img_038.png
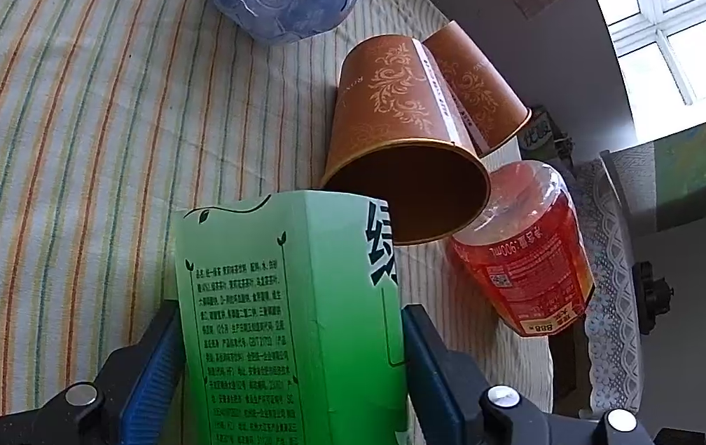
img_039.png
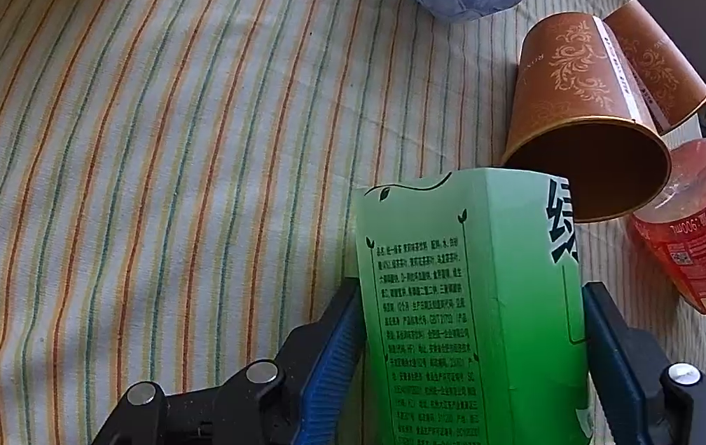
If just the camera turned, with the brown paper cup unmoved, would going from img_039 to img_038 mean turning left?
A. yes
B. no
B
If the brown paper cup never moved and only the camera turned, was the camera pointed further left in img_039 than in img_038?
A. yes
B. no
A
